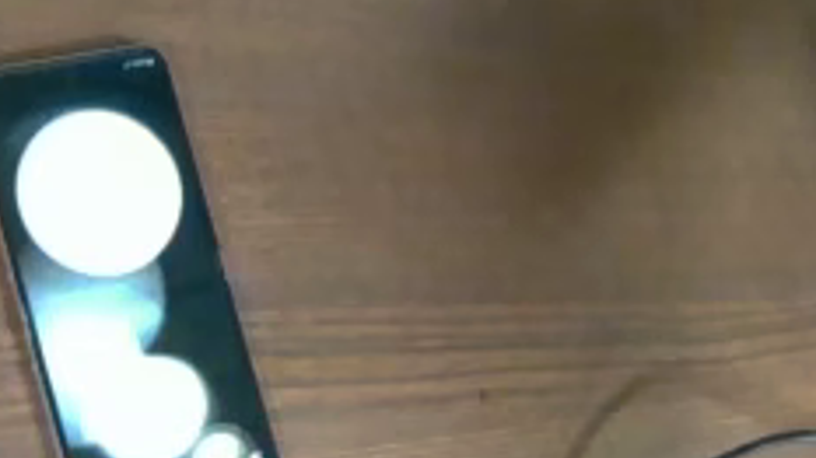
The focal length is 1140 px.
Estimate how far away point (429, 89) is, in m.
0.47
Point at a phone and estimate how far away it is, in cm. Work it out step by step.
Position in the image: (152, 386)
Edges: (26, 324), (223, 272)
Span in the image = sqrt((223 - 26)^2 + (324 - 272)^2) = 204 px
True span ≈ 6.8 cm
Depth = focal length * true span / span in the image = 1140 * 6.8 / 204 = 38.0 cm
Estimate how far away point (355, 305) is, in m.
0.43
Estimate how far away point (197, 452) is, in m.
0.38
